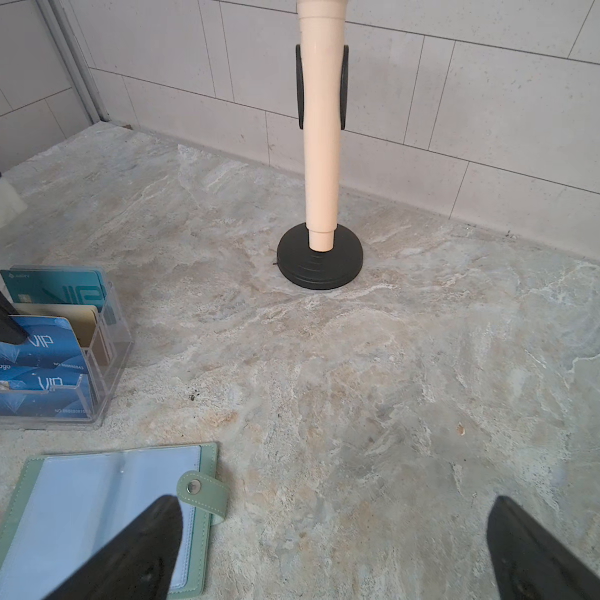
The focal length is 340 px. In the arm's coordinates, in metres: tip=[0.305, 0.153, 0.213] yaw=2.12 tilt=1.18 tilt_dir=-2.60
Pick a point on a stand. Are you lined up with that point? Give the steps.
Stand: at (116, 364)
Spot straight below the gripper: (318, 591)
Gap right in the picture ≈ -0.204 m
Gap up in the picture ≈ 0.169 m
Picture right, in the arm's axes = (cos(yaw), sin(yaw)) = (cos(2.12), sin(2.12)) = (-0.522, 0.853)
Picture up, in the arm's axes = (-sin(yaw), cos(yaw)) = (-0.853, -0.522)
Move = gap right * picture right + gap up * picture up = -0.204 * (-0.522, 0.853) + 0.169 * (-0.853, -0.522) = (-0.038, -0.262) m
Target = tip + move = (0.305, 0.153) + (-0.038, -0.262) = (0.267, -0.109) m
Length of the move = sqrt((-0.038)^2 + (-0.262)^2) = 0.265 m
Lined up (within 0.02 m)? 0.265 >= 0.02, so no
